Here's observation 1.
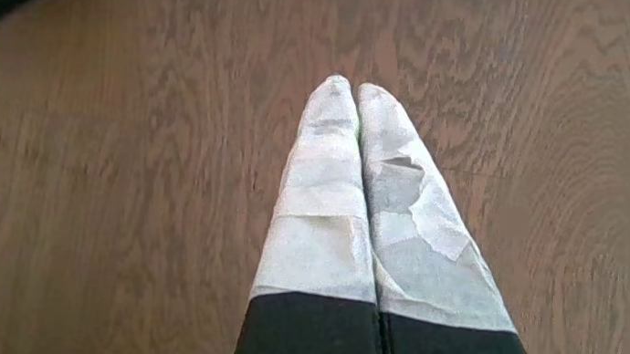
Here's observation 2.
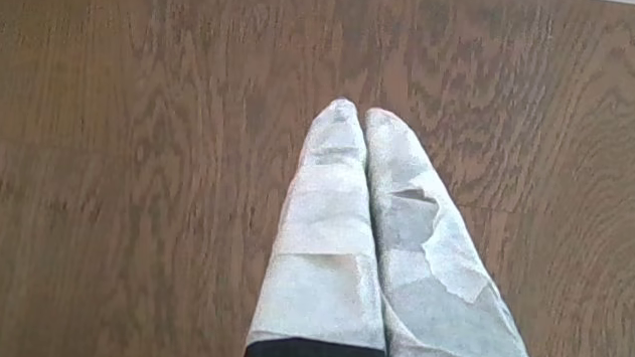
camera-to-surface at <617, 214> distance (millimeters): 650
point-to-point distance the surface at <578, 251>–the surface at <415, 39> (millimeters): 265
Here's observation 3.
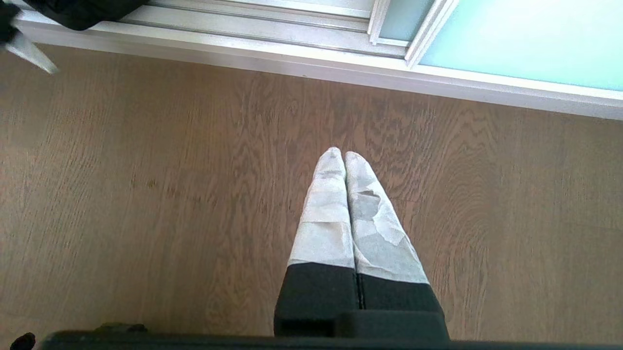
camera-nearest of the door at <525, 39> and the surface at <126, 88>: door at <525, 39>
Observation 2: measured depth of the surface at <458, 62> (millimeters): 646
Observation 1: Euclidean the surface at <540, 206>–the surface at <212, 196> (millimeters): 356
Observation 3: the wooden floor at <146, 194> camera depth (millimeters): 625
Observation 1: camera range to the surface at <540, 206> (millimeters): 647
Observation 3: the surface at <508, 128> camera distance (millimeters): 652
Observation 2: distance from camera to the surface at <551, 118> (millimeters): 649
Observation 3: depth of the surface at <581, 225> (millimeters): 647
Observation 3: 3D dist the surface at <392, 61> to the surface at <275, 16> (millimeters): 236
